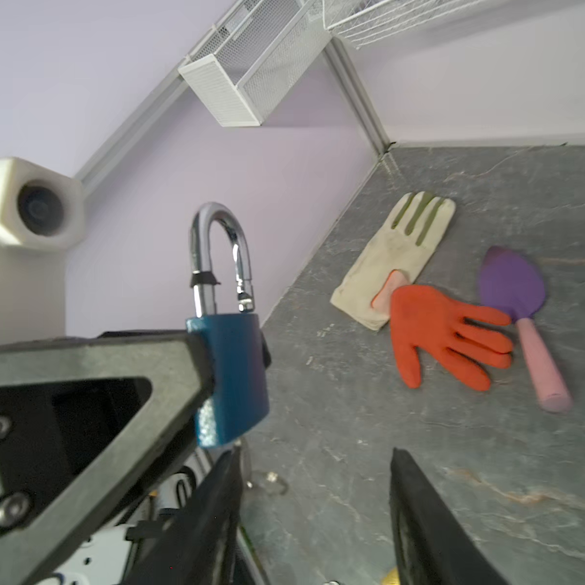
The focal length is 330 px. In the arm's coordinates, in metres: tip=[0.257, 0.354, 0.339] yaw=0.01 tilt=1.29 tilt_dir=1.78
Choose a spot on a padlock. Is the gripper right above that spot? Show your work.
Padlock: at (236, 407)
Spot straight below the gripper: (518, 562)
Offset right in the picture ≈ -0.015 m
Offset up in the picture ≈ 0.014 m
Picture right, in the arm's axes = (cos(yaw), sin(yaw)) = (cos(0.01), sin(0.01)) = (1.000, 0.010)
Picture up, in the arm's axes = (-sin(yaw), cos(yaw)) = (-0.010, 1.000)
Move = offset right × picture right + offset up × picture up = -0.015 × (1.000, 0.010) + 0.014 × (-0.010, 1.000) = (-0.015, 0.014) m
New position = tip + move = (0.257, 0.354) + (-0.015, 0.014) = (0.242, 0.368) m
Length of the move = √((-0.015)² + 0.014²) = 0.021 m
Lined up (within 0.02 m)? 0.021 ≥ 0.02, so no
